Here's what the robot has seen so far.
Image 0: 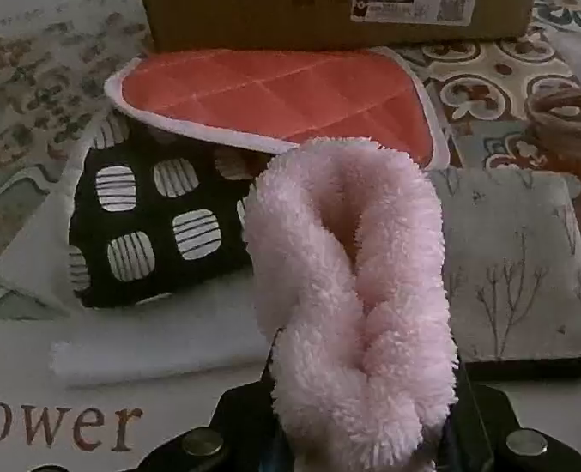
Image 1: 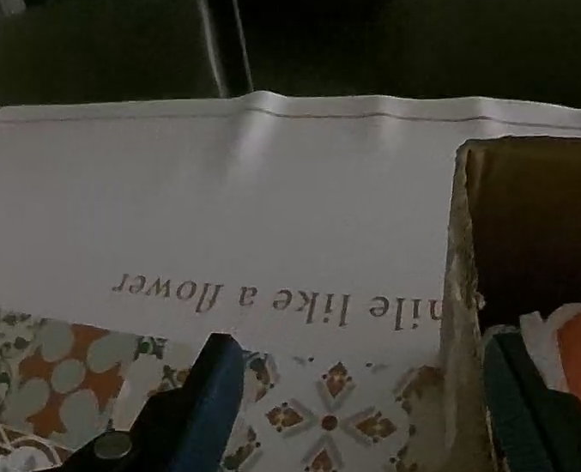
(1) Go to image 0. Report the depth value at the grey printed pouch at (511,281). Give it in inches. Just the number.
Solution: 6.8
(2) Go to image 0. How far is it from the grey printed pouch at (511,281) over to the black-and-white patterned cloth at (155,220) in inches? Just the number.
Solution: 5.0
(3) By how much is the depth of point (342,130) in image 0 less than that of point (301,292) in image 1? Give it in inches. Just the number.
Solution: 5.7
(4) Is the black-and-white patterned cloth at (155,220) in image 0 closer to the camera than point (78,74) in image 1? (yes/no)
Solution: yes
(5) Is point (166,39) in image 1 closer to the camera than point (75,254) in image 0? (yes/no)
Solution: no
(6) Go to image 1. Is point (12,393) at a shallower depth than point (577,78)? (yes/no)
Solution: yes
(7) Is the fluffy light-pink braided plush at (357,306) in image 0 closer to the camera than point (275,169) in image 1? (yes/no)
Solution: yes
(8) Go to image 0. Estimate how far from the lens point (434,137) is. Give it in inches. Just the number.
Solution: 9.2
